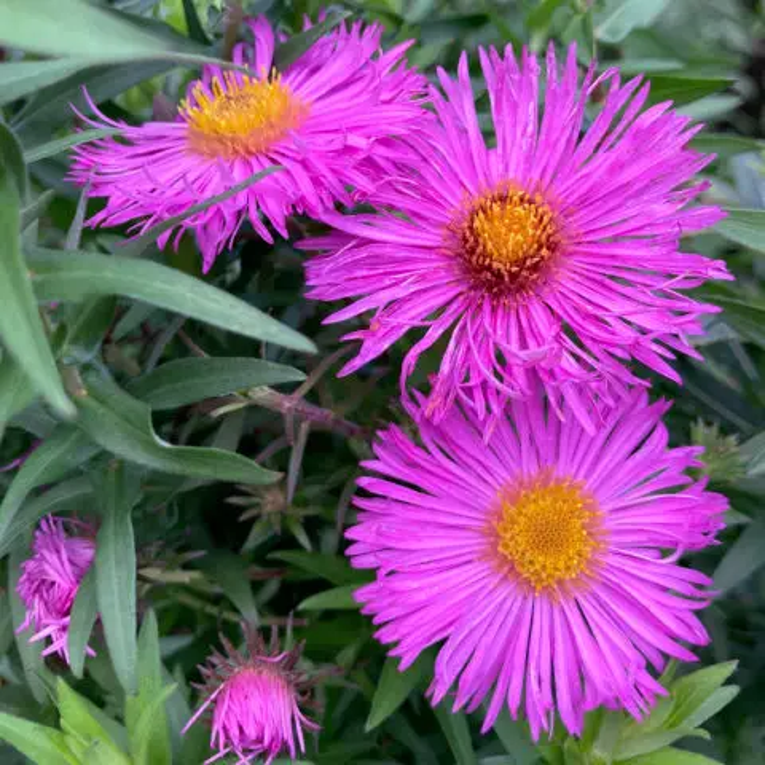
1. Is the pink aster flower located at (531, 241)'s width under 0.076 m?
Yes
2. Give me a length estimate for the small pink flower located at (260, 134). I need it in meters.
I'd guess 0.039 m.
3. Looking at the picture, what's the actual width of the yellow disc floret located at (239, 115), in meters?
Something like 0.013 m.
